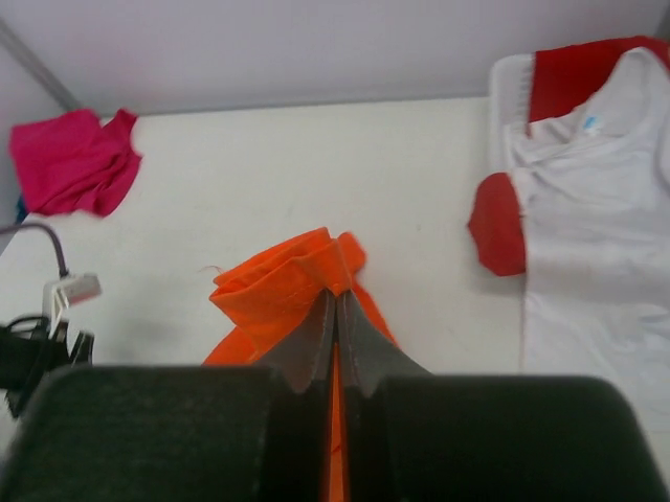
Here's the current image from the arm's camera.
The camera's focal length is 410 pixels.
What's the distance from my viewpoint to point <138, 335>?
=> 62.8 centimeters.
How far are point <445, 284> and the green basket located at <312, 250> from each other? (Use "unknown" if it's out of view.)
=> unknown
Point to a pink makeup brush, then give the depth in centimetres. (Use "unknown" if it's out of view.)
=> unknown
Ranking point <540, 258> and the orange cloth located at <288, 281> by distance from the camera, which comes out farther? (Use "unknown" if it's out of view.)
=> Point <540, 258>.
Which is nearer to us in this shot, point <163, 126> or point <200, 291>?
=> Point <200, 291>.
